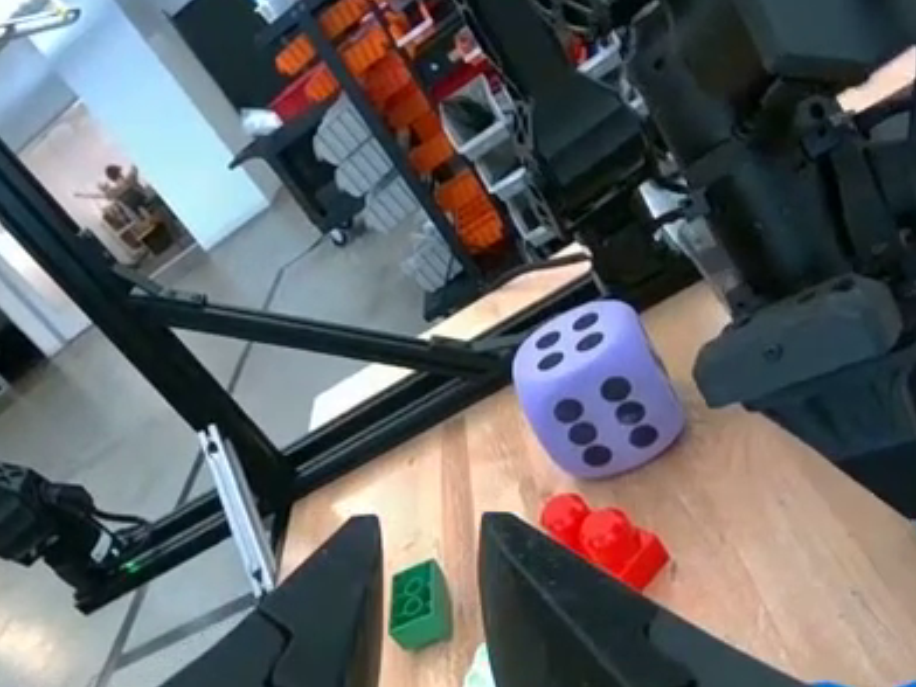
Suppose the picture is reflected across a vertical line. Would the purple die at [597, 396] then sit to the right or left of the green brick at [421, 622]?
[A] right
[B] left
B
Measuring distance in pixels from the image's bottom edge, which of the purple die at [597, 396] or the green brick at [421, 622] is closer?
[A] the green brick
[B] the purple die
A
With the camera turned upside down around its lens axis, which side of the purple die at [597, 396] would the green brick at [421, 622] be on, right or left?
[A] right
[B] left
A
